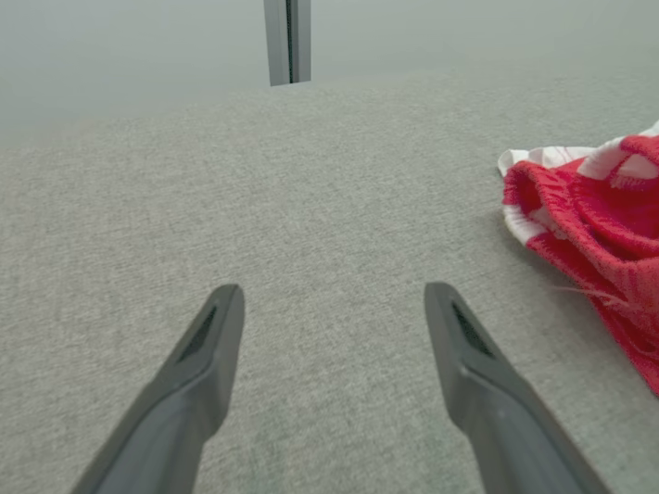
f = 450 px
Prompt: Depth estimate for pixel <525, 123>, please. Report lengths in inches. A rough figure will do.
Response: approximately 11 inches

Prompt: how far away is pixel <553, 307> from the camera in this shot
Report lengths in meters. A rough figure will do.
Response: approximately 0.17 meters

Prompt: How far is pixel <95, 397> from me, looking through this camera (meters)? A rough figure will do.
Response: approximately 0.14 meters

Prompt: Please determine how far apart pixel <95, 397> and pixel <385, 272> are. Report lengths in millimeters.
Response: approximately 109 millimeters

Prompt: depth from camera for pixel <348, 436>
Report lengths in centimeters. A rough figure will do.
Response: approximately 13 centimeters

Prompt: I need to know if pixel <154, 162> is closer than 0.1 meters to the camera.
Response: no

